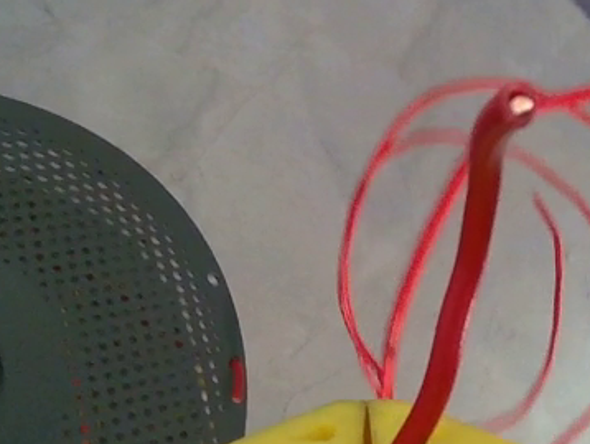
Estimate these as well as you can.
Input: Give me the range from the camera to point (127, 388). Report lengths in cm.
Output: 21.0 cm
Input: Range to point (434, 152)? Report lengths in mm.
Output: 386 mm
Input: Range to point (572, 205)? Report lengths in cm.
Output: 41.2 cm
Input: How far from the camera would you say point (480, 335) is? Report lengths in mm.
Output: 343 mm
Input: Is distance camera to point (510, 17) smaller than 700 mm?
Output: Yep
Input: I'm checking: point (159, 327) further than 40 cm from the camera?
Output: Nope
